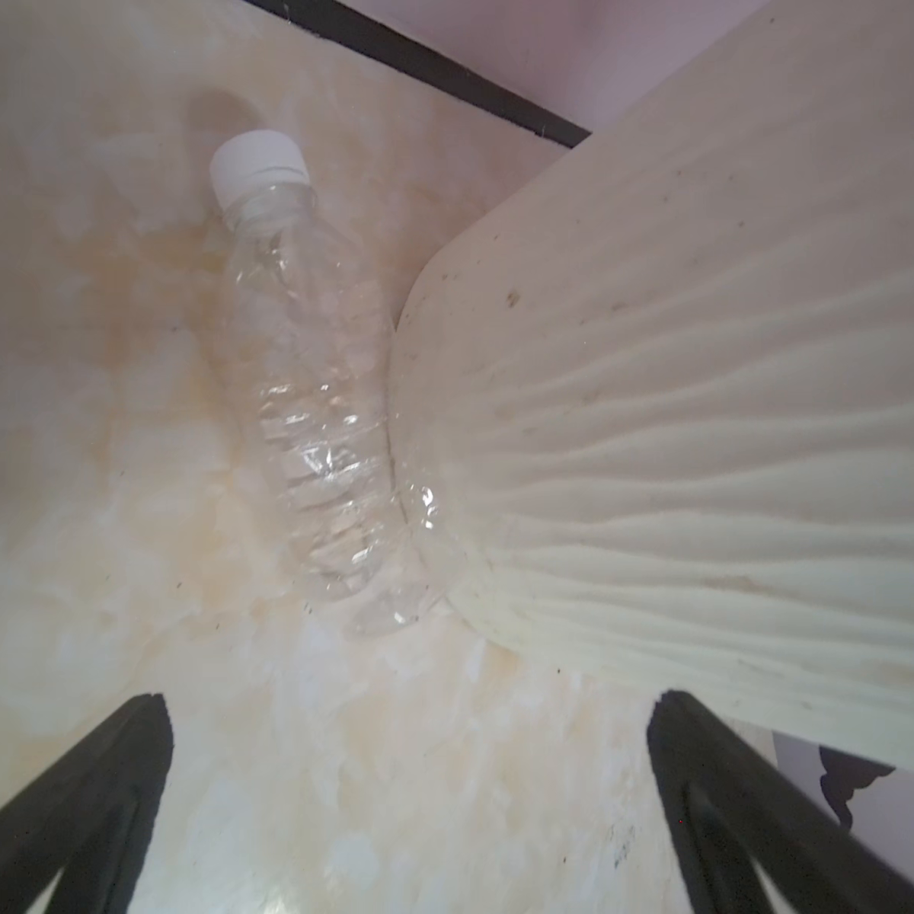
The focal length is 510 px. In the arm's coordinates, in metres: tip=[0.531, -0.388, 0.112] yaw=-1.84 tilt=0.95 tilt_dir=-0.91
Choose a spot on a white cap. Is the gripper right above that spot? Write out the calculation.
White cap: at (257, 160)
Where the gripper would land: (213, 663)
Error right in the image ≈ -0.005 m (as if seen from straight overhead; perspective puts the point's pixel right of the landing spot)
Error up in the image ≈ 0.161 m
Image right, in the arm's axes = (cos(yaw), sin(yaw)) = (cos(-1.84), sin(-1.84)) = (-0.266, -0.964)
Image up, in the arm's axes = (-sin(yaw), cos(yaw)) = (0.964, -0.266)
Move = error right × image right + error up × image up = -0.005 × (-0.266, -0.964) + 0.161 × (0.964, -0.266) = (0.157, -0.038) m
Target = tip + move = (0.531, -0.388) + (0.157, -0.038) = (0.688, -0.426) m
Distance to move = √(0.157² + (-0.038)²) = 0.162 m
Lined up (within 0.02 m)? 0.162 ≥ 0.02, so no
